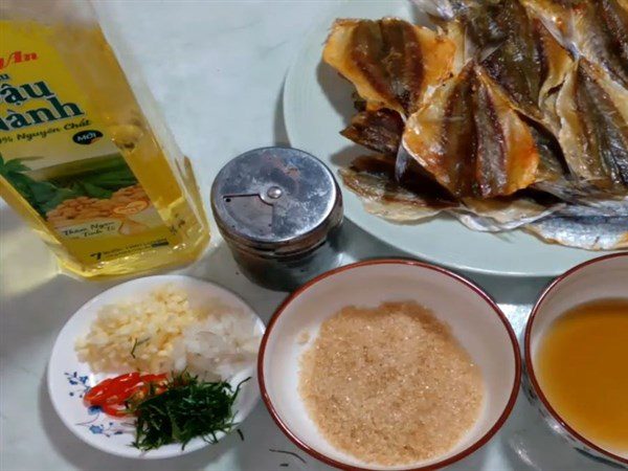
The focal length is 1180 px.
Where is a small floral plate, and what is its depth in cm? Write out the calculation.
Location: (83, 378)
Endpoints: (55, 411), (248, 307)
Apparent span = √((248 - 55)² + (411 - 307)²) = 219 px
Physical span ≈ 10.1 cm
Distance from the camera = focal length · physical span / apparent span = 1180 · 10.1 / 219 = 54.4 cm
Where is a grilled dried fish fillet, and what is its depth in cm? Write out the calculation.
Location: (434, 199)
Endpoints: (340, 176), (547, 214)
Apparent span = √((547 - 340)² + (214 - 176)²) = 210 px
Physical span ≈ 10.4 cm
Distance from the camera = focal length · physical span / apparent span = 1180 · 10.4 / 210 = 58.4 cm
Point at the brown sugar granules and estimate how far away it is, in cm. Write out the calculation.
Location: (389, 383)
Endpoints: (304, 358), (479, 410)
Apparent span = √((479 - 304)² + (410 - 358)²) = 183 px
Physical span ≈ 8.5 cm
Distance from the camera = focal length · physical span / apparent span = 1180 · 8.5 / 183 = 54.8 cm
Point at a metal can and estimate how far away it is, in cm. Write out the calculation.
Location: (278, 216)
Endpoints: (249, 151), (308, 279)
Apparent span = √((308 - 249)² + (279 - 151)²) = 141 px
Physical span ≈ 6.4 cm
Distance from the camera = focal length · physical span / apparent span = 1180 · 6.4 / 141 = 53.6 cm
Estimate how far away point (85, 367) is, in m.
0.551
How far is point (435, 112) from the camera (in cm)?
58.8
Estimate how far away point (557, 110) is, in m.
0.605
